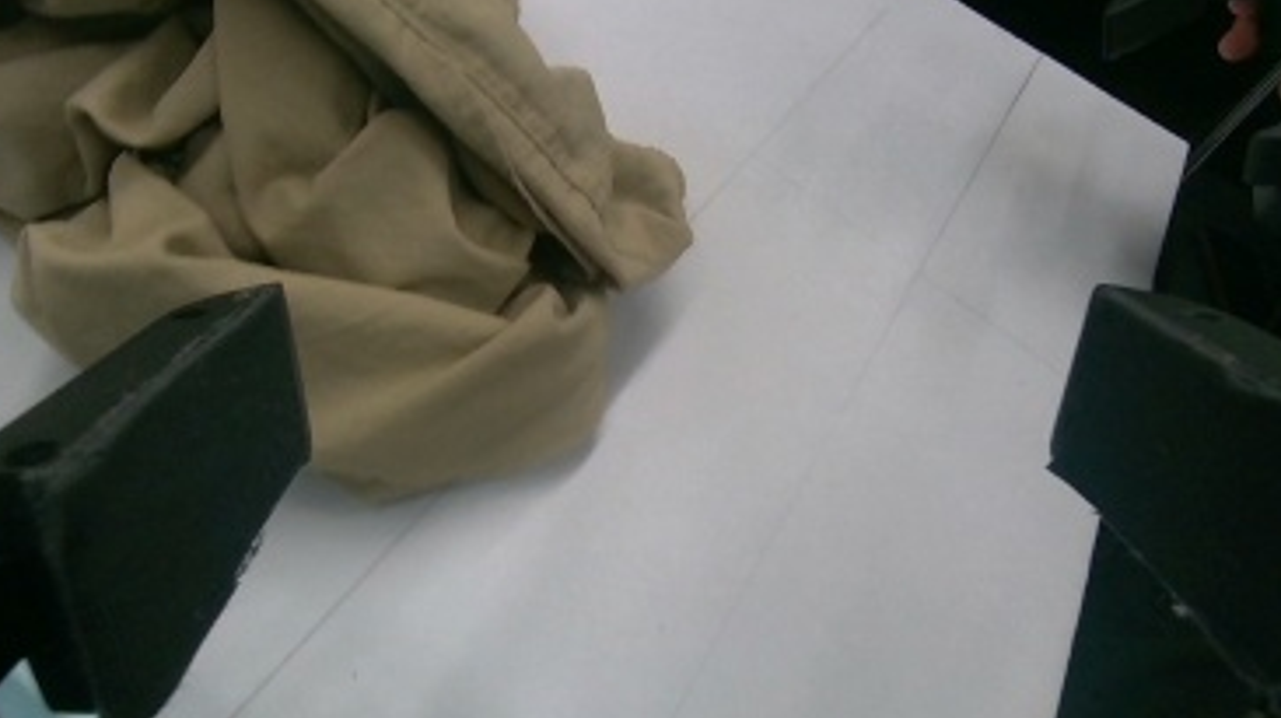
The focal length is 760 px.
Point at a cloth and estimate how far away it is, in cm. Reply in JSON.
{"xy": [309, 127], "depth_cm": 17.8}
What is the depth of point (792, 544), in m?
0.250
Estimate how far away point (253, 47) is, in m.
0.173
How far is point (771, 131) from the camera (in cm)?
35.8
